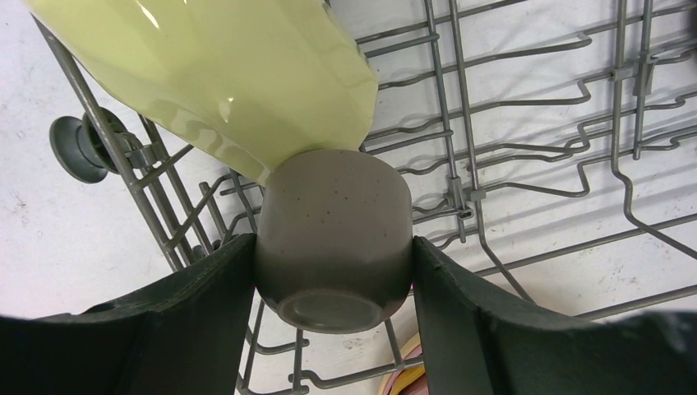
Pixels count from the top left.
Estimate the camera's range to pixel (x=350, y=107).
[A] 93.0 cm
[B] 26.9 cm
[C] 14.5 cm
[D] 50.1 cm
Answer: C
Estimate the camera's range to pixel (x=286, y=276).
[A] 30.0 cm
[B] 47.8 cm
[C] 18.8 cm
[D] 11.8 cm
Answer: D
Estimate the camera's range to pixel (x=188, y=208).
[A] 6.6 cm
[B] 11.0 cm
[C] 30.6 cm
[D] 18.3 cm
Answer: D
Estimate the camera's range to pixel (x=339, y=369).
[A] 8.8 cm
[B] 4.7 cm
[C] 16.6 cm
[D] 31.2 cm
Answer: D
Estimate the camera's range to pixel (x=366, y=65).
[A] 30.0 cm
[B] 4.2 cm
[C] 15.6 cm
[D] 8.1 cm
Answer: C
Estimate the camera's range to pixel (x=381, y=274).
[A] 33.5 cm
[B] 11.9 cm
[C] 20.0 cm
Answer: B
